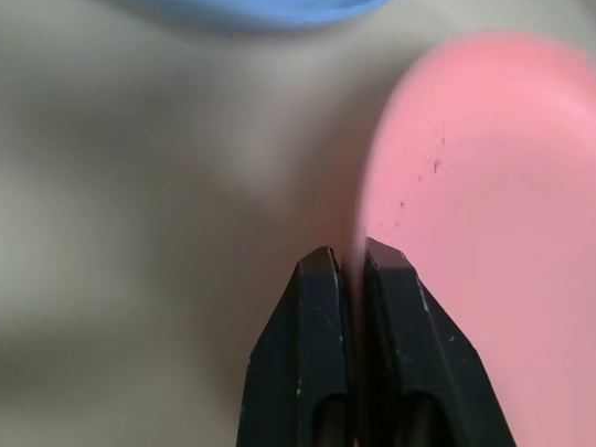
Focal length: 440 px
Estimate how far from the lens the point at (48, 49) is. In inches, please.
4.1

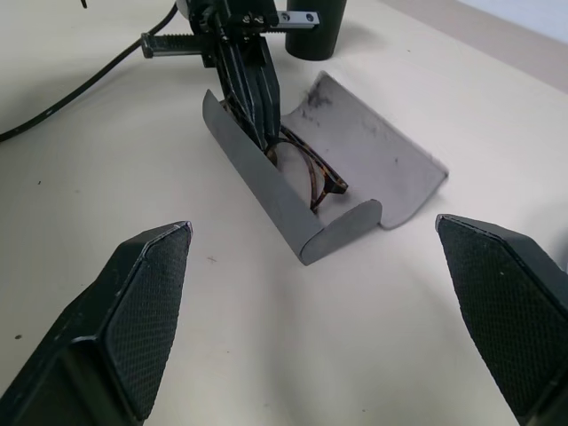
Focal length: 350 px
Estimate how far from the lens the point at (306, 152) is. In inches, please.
10.5

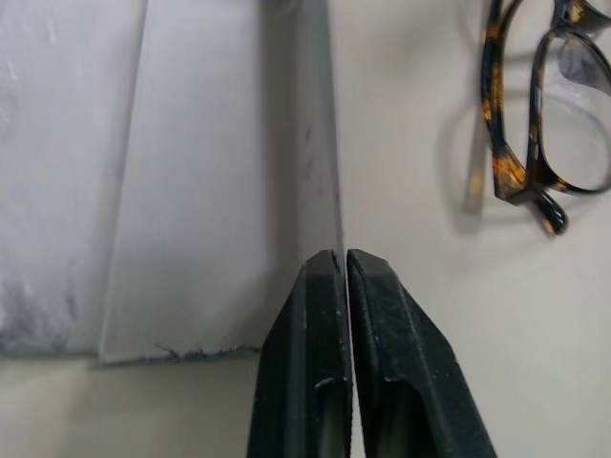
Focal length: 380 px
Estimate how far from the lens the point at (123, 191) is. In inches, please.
4.8

